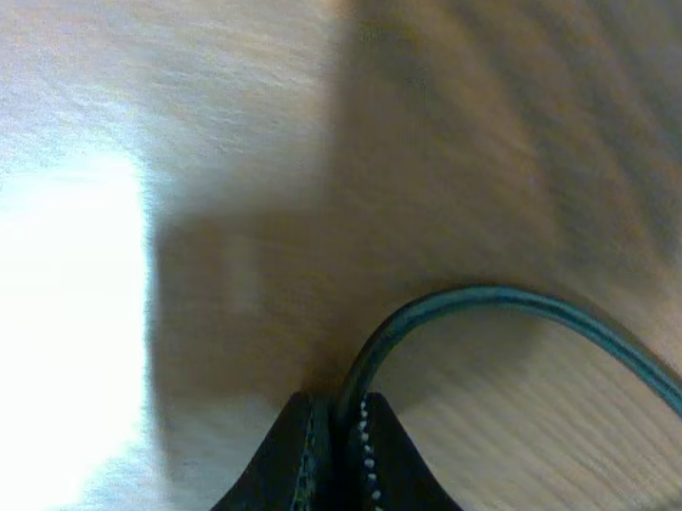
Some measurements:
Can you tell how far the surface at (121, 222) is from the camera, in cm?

8.1 cm

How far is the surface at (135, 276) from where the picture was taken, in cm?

8.4 cm

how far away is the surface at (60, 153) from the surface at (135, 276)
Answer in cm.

2.4 cm

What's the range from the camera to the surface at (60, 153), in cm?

7.7 cm

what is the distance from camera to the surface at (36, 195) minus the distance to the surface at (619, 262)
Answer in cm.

-2.2 cm

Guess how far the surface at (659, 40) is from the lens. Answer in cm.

9.0 cm

